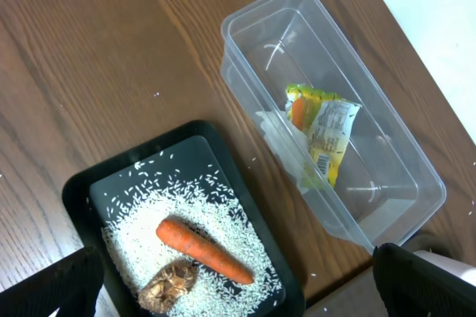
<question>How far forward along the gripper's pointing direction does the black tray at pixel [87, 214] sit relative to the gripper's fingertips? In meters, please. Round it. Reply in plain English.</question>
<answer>The axial distance from the jaws to the black tray at pixel [87, 214] is 0.20 m.</answer>
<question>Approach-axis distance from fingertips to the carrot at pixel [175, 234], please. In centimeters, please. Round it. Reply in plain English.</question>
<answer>The axial distance from the jaws to the carrot at pixel [175, 234] is 19 cm.</answer>
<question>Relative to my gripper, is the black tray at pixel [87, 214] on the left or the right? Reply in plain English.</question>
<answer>Relative to my fingers, the black tray at pixel [87, 214] is on my left.</answer>
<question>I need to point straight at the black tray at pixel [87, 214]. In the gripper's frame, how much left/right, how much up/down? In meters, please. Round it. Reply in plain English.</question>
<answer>The in-plane displacement from the gripper axis to the black tray at pixel [87, 214] amounts to 0.18 m left and 0.14 m down.</answer>
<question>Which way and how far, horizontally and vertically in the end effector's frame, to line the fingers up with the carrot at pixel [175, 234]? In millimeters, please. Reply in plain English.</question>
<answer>To line the gripper up with the carrot at pixel [175, 234] in its own frame, it should move 73 mm left and 153 mm down.</answer>
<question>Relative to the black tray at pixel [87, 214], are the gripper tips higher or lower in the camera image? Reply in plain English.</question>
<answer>In the camera image, the gripper tips appear lower than the black tray at pixel [87, 214].</answer>
